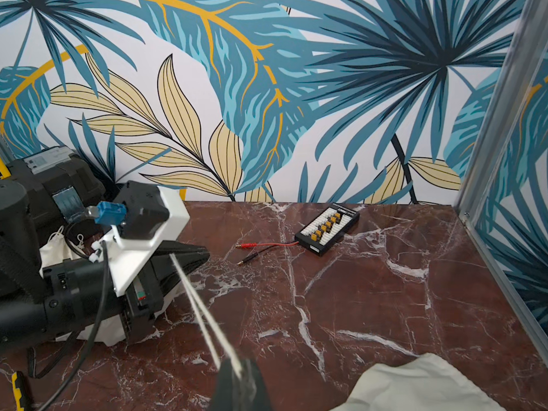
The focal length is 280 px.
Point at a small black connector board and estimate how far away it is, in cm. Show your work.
Location: (324, 230)
Edge pixels: (318, 215), (339, 240)
Span in the image = sqrt((339 - 318)^2 + (240 - 215)^2) = 33 px
Physical span: about 7.2 cm
Depth = focal length * physical span / span in the image = 280 * 7.2 / 33 = 61.1 cm
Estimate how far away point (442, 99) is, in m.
0.54
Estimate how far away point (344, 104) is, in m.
0.58
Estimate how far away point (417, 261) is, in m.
0.52
